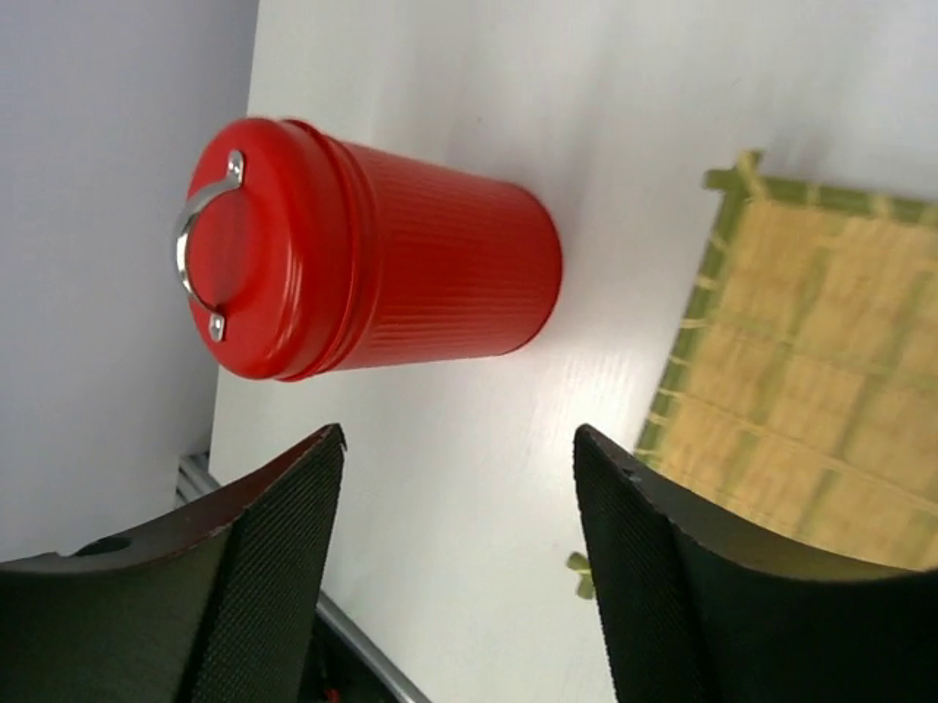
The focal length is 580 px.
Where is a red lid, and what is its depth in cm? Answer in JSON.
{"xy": [268, 242], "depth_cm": 21.2}
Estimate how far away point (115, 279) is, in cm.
56.7
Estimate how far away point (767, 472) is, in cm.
25.1
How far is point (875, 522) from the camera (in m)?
0.226
